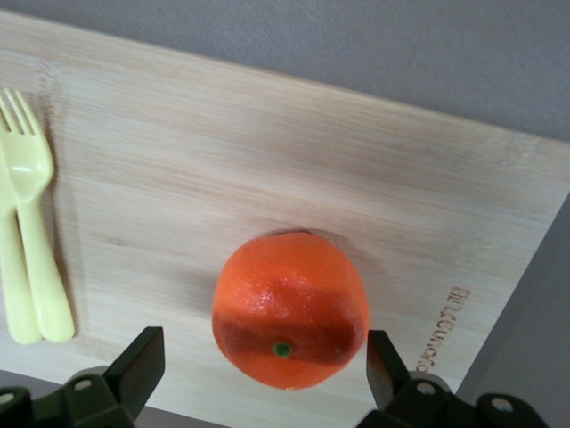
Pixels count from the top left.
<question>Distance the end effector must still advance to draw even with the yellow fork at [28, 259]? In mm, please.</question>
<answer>40 mm</answer>
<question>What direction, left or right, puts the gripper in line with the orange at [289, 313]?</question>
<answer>right</answer>
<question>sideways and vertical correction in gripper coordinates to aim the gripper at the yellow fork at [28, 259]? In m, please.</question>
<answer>left by 0.142 m and up by 0.035 m</answer>
